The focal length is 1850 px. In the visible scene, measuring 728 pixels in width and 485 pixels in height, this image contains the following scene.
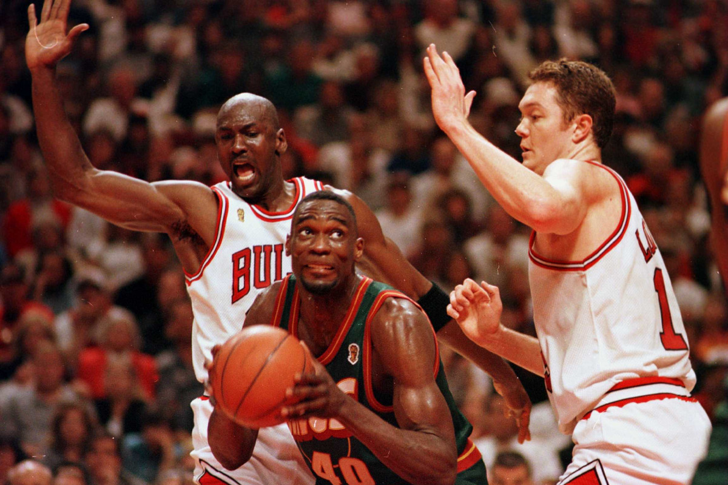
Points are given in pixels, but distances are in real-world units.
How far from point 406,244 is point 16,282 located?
10.7ft

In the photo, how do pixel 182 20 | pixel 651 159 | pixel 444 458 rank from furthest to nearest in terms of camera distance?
pixel 182 20
pixel 651 159
pixel 444 458

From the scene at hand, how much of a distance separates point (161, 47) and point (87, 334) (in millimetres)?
5357

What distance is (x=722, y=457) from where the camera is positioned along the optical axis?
4.05 metres

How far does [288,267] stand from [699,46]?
1221 cm

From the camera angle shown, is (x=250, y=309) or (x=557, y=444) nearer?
(x=250, y=309)

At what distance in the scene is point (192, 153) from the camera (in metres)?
16.8

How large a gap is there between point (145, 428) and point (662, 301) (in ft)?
23.5

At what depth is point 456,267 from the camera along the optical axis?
14.7 metres

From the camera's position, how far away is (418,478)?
19.6 ft

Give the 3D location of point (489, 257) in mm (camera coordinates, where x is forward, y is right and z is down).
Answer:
(15242, 1033, 123)

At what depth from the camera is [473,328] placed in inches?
275

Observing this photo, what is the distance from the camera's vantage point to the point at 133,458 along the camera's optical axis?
12.5 meters

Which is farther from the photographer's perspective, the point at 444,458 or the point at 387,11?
the point at 387,11

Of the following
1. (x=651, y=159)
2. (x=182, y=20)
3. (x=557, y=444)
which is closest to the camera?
(x=557, y=444)

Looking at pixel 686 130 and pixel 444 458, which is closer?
pixel 444 458

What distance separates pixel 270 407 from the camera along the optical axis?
18.3ft

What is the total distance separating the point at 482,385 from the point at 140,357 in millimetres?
2688

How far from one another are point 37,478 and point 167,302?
3743 mm

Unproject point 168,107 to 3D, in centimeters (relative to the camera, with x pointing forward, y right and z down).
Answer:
(1841, -195, -134)

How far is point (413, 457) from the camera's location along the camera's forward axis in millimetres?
5906

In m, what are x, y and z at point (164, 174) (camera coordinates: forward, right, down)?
(16.47, -1.78, -0.61)

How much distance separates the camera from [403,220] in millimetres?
15930
